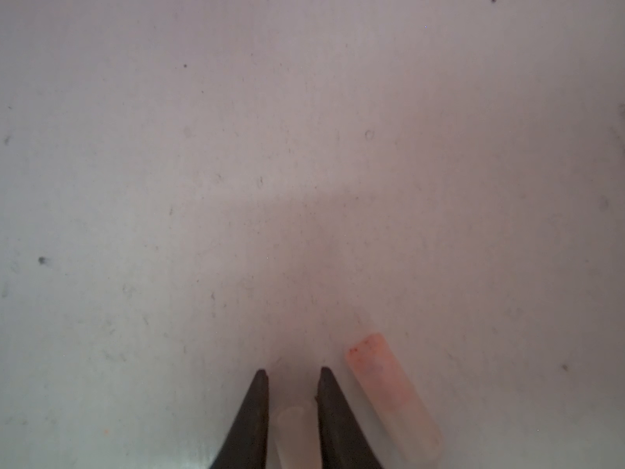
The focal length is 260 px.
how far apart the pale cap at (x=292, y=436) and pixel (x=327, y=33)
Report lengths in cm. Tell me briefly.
The segment joining the pale cap at (x=292, y=436) and pixel (x=327, y=33) has a length of 15.6 cm.
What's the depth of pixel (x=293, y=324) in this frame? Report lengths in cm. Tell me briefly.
From where the picture was taken, pixel (x=293, y=324) is about 10.1 cm away.
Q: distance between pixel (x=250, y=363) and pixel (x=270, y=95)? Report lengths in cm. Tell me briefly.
Measured in 3D, the distance from pixel (x=250, y=363) to pixel (x=270, y=95) is 10.4 cm.
